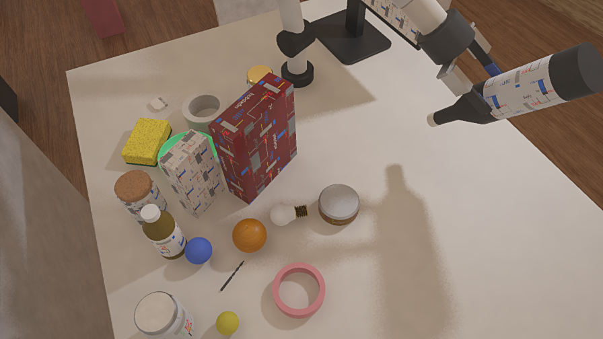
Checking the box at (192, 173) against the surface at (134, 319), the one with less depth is the surface at (134, 319).
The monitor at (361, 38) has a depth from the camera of 114.5 cm.
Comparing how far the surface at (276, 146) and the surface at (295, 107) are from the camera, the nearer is the surface at (276, 146).
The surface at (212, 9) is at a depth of 262.7 cm.
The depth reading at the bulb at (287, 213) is 78.5 cm.
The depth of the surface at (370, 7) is 100.4 cm.
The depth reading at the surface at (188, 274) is 75.9 cm.
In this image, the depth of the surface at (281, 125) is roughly 78.5 cm.
